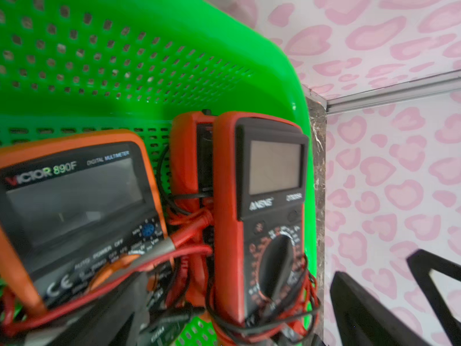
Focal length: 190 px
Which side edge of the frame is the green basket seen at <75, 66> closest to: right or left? Left.
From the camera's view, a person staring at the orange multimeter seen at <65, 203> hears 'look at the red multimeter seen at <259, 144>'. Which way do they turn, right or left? Right.
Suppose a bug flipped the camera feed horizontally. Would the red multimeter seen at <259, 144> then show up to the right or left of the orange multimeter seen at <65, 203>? Left.
